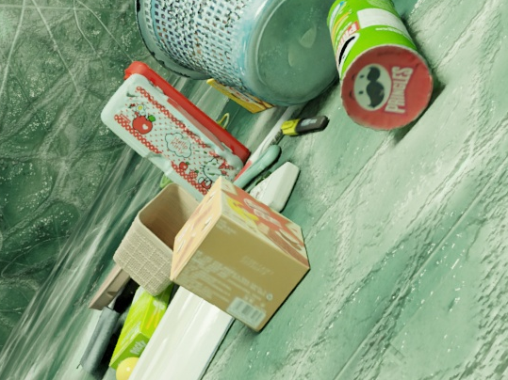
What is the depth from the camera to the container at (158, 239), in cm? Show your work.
Opposite edges: (185, 190), (134, 281)
Real size across the line of sight: about 13.2 cm
Size in pixels = sqrt((185 - 134)^2 + (281 - 190)^2) = 104 px
Focal length: about 860 px
Depth = focal length * real size / size in pixels = 860 * 13.2 / 104 = 109.2 cm
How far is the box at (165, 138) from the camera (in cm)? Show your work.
Opposite edges: (119, 87), (232, 179)
Real size across the line of sight: about 19.7 cm
Size in pixels = sqrt((232 - 119)^2 + (179 - 87)^2) = 146 px
Depth = focal length * real size / size in pixels = 860 * 19.7 / 146 = 116.0 cm
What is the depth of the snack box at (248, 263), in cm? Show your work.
Opposite edges: (186, 221), (293, 290)
Real size across the line of sight: about 11.4 cm
Size in pixels = sqrt((293 - 186)^2 + (290 - 221)^2) = 127 px
Depth = focal length * real size / size in pixels = 860 * 11.4 / 127 = 77.2 cm
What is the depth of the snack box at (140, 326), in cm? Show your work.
Opposite edges: (171, 284), (110, 367)
Real size across the line of sight: about 13.8 cm
Size in pixels = sqrt((171 - 110)^2 + (367 - 284)^2) = 103 px
Depth = focal length * real size / size in pixels = 860 * 13.8 / 103 = 115.2 cm
